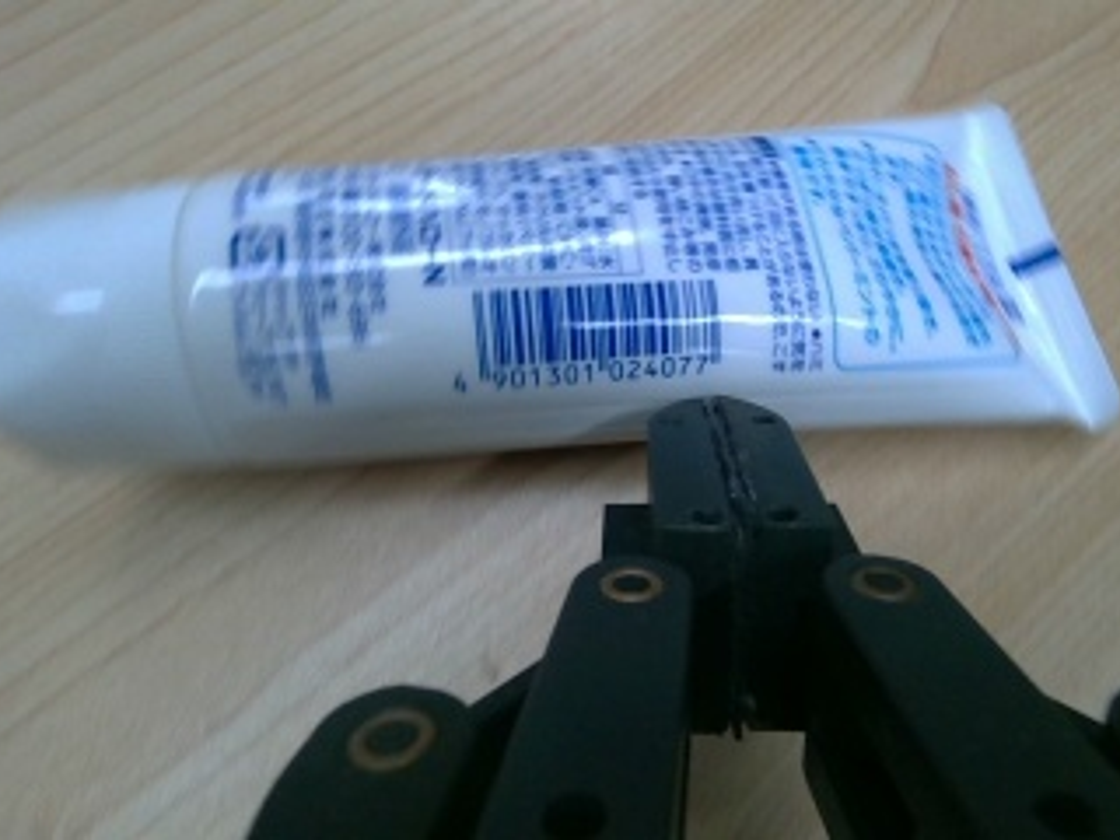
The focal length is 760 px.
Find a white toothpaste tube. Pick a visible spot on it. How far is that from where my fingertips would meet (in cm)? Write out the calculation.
Where the fingertips would meet: pixel (698, 433), depth: about 11.2 cm
White toothpaste tube: pixel (432, 306), depth: about 10.2 cm
Forward = object depth - fingertip depth = 10.2 - 11.2 = -1.0 cm
Right of the fingertips: about -3.7 cm
Down from the fingertips: about -1.7 cm
Straight-line distance = sqrt(forward^2 + right^2 + down^2) = sqrt((-1.0)^2 + (-3.7)^2 + (-1.7)^2) = 4.2 cm
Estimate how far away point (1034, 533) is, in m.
0.121
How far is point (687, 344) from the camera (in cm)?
10.7
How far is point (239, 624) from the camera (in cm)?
11.4
